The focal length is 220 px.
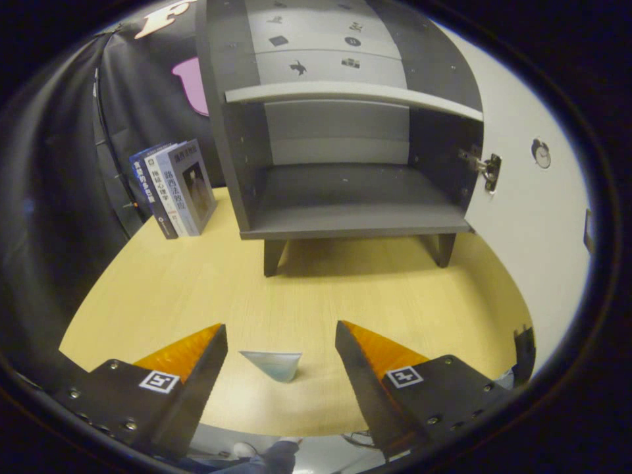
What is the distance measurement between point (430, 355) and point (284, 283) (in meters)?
0.283

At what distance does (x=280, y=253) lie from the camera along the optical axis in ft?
1.209

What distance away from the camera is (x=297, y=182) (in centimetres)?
41.3

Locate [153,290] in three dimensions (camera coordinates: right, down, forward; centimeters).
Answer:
(-32.8, 12.5, 33.6)

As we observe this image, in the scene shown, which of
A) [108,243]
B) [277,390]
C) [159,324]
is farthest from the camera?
[108,243]

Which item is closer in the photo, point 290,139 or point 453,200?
point 453,200

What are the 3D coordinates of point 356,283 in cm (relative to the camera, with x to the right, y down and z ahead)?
(7.2, 9.1, 36.3)

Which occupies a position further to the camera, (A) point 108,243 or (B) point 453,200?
(A) point 108,243

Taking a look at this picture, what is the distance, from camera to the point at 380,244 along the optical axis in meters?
0.446

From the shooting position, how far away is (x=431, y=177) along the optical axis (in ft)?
1.367

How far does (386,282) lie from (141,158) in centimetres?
56.6

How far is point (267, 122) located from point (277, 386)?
570 millimetres

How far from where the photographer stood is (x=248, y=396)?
19.7 centimetres

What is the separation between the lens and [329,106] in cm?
40.9

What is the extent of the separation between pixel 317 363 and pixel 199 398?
0.217 metres

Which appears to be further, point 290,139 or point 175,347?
point 290,139

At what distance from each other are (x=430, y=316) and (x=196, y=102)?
803 millimetres

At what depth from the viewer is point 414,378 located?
0.066 m

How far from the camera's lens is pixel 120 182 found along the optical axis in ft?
1.661

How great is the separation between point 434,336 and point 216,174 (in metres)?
0.743

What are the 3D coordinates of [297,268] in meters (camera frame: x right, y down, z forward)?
(-0.034, 0.066, 0.394)

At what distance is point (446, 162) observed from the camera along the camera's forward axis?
34.8 centimetres

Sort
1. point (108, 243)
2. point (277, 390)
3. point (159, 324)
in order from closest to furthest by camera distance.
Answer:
point (277, 390)
point (159, 324)
point (108, 243)
